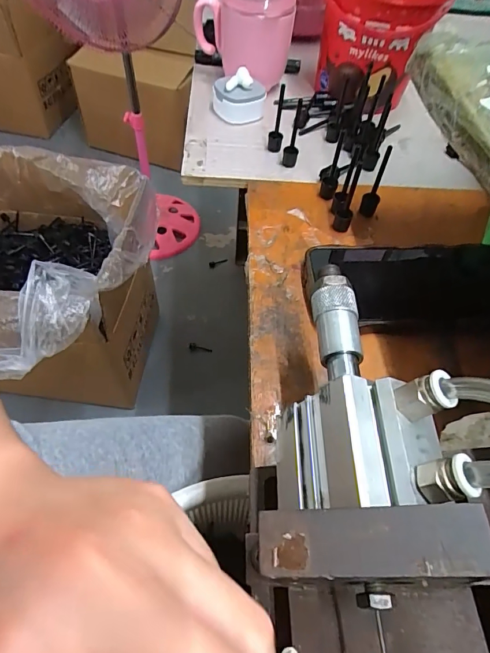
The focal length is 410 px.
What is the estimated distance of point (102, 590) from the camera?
0.09 metres

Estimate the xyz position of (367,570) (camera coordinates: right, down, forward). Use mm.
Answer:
(37, 73, 122)

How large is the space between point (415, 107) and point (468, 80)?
1.018 ft

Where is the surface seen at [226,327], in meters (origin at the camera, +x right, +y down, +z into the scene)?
(-0.051, 0.002, 1.143)

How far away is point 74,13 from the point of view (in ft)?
2.90

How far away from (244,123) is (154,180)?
1127 mm

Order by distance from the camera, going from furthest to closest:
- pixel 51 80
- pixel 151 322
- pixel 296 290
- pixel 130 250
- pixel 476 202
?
1. pixel 51 80
2. pixel 151 322
3. pixel 130 250
4. pixel 476 202
5. pixel 296 290

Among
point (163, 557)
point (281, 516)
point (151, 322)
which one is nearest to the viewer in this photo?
point (163, 557)

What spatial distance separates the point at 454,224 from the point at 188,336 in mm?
853

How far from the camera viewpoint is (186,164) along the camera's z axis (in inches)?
15.72

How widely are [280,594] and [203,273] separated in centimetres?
112.6

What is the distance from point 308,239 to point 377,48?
236mm

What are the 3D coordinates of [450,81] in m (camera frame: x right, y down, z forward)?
(0.122, -0.145, 0.241)

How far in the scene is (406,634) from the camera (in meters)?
0.16

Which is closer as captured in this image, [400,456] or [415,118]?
[400,456]

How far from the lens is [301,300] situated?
30.8cm

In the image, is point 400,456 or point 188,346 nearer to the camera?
point 400,456

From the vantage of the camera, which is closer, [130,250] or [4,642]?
[4,642]

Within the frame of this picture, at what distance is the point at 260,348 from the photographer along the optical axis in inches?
11.16

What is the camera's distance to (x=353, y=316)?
0.701 feet

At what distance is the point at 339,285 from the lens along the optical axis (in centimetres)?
22.1

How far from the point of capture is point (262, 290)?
0.31 meters

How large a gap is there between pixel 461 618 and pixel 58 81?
181.2 cm
